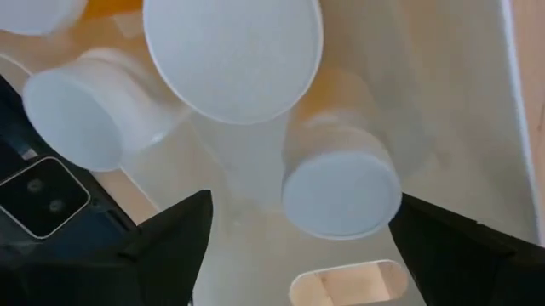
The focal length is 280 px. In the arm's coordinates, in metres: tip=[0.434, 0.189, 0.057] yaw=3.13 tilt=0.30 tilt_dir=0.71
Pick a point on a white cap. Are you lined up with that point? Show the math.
White cap: pixel (235, 48)
Spot straight below the gripper: (303, 200)
Error right in the picture ≈ -0.019 m
Error up in the picture ≈ 0.060 m
Picture right, in the arm's axes = (cos(yaw), sin(yaw)) = (cos(3.13), sin(3.13)) = (-1.000, 0.012)
Picture up, in the arm's axes = (-sin(yaw), cos(yaw)) = (-0.012, -1.000)
Move = error right * picture right + error up * picture up = -0.019 * (-1.000, 0.012) + 0.060 * (-0.012, -1.000) = (0.018, -0.060) m
Goal = tip + move = (0.434, 0.189) + (0.018, -0.060) = (0.452, 0.129) m
Length of the move = sqrt(0.018^2 + (-0.060)^2) = 0.063 m
Lined up (within 0.02 m)? 0.063 >= 0.02, so no
